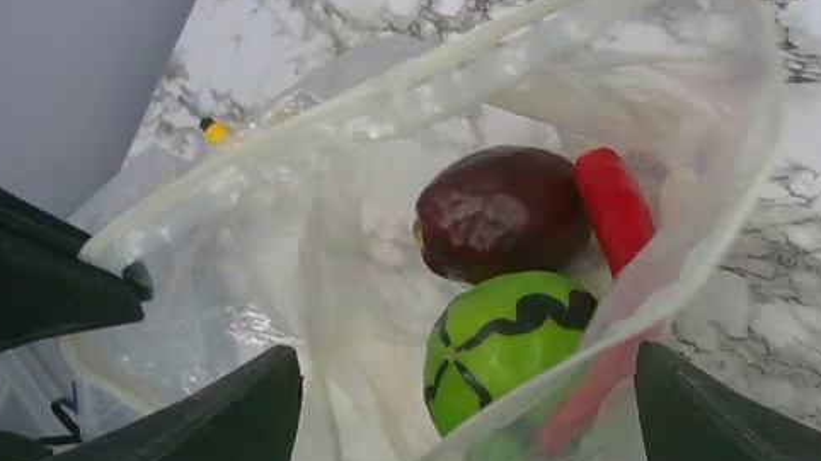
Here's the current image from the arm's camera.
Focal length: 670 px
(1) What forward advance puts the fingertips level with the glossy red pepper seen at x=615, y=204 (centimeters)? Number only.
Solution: 11.6
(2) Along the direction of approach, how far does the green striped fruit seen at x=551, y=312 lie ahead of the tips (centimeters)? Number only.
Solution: 6.4
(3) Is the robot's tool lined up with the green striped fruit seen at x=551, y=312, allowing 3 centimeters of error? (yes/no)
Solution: no
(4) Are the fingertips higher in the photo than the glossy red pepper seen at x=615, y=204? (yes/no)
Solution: no
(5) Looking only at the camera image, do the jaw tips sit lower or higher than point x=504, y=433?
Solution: higher
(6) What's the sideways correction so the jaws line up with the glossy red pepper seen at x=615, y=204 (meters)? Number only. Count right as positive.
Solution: +0.057
